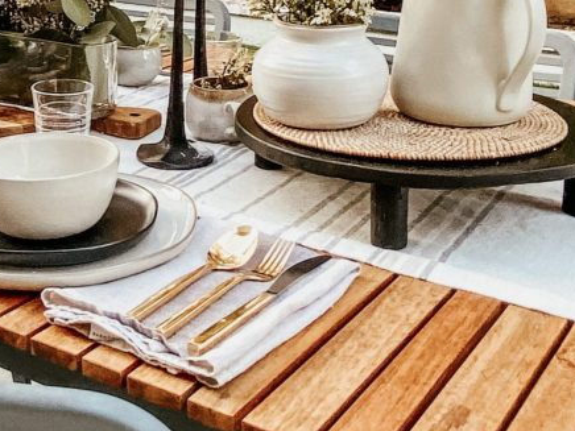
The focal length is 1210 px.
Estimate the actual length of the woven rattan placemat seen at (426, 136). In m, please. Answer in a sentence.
A ruler laid along the woven rattan placemat seen at (426, 136) would read about 0.33 meters.

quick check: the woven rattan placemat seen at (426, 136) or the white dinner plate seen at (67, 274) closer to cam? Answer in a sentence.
Of the white dinner plate seen at (67, 274) and the woven rattan placemat seen at (426, 136), the one nearer the lens is the white dinner plate.

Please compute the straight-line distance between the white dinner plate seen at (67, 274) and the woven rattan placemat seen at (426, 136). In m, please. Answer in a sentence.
The distance from the white dinner plate seen at (67, 274) to the woven rattan placemat seen at (426, 136) is 0.44 meters.

